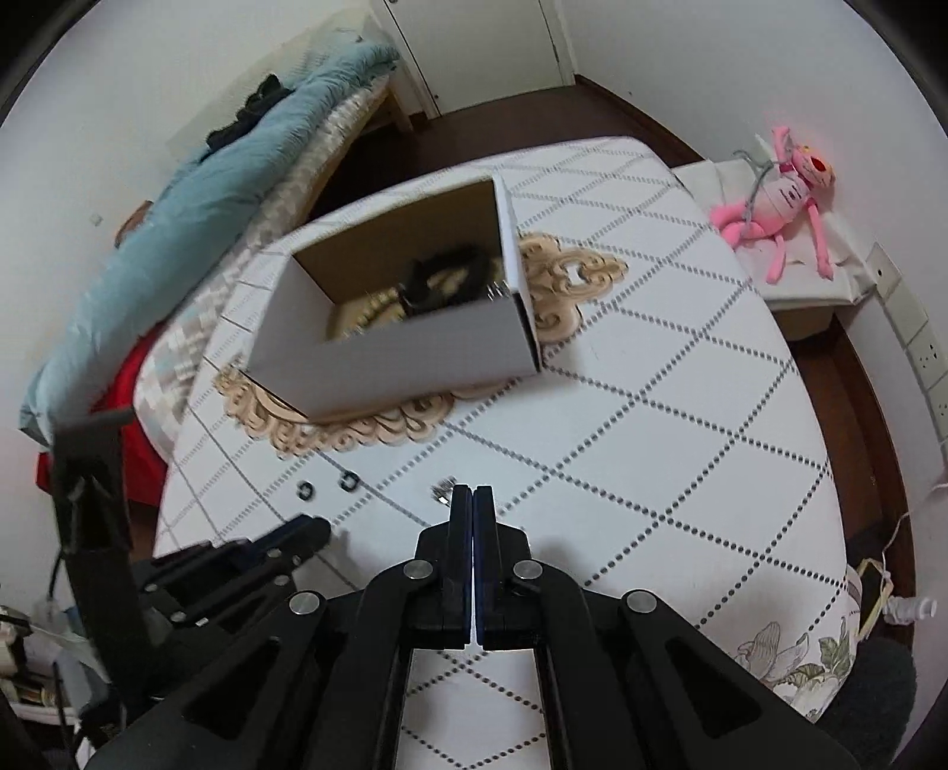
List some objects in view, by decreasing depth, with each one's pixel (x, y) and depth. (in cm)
- brown ornate placemat: [559, 279], 24.2 cm
- small black ring: [306, 491], 22.7 cm
- small black ring: [349, 481], 22.0 cm
- white cardboard box: [291, 356], 18.9 cm
- small silver metal object: [414, 569], 8.0 cm
- small silver metal object: [529, 570], 7.9 cm
- small silver metal object: [304, 603], 6.4 cm
- small silver metal object: [639, 601], 6.4 cm

